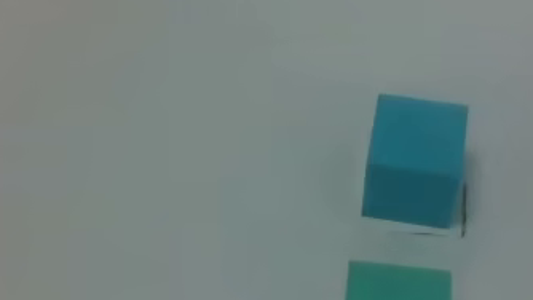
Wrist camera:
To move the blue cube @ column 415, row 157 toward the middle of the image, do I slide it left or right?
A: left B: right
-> A
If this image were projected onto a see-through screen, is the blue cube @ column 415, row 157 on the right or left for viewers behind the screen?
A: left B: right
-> A
